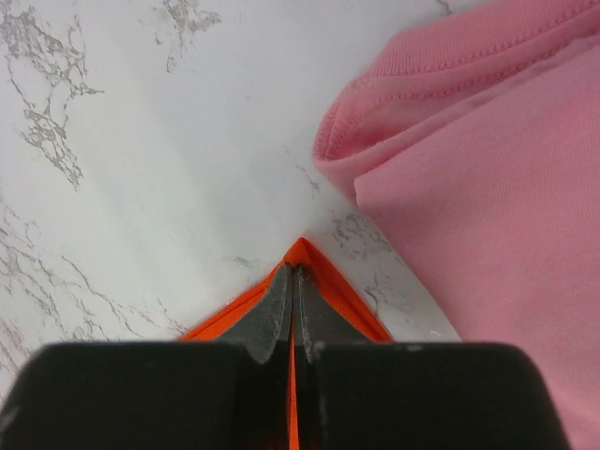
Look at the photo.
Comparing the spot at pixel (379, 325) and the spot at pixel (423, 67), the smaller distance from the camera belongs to the spot at pixel (423, 67).
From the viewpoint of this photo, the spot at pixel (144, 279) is 19.2 cm away.
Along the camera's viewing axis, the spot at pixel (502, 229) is 9.9 cm out.
